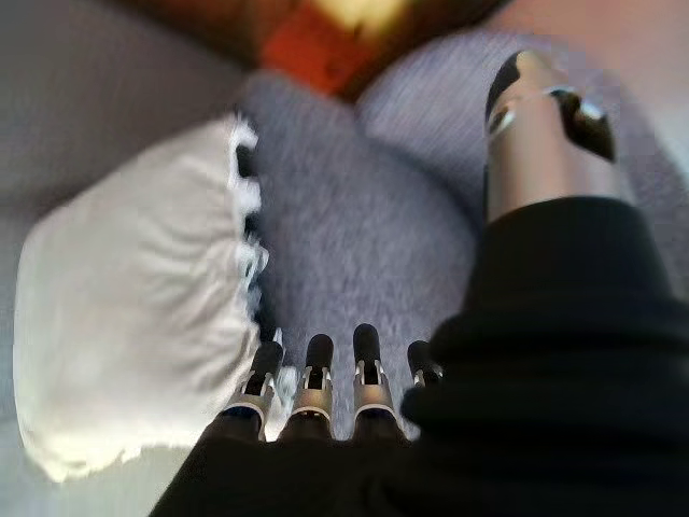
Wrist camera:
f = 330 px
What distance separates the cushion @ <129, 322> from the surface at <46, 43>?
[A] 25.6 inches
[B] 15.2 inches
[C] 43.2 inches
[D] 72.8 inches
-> [A]
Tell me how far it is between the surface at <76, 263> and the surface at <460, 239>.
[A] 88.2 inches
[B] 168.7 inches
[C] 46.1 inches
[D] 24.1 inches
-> [D]
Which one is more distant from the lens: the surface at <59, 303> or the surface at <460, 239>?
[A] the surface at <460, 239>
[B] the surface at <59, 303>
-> [A]
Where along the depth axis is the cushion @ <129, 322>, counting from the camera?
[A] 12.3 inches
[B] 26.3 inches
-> [A]
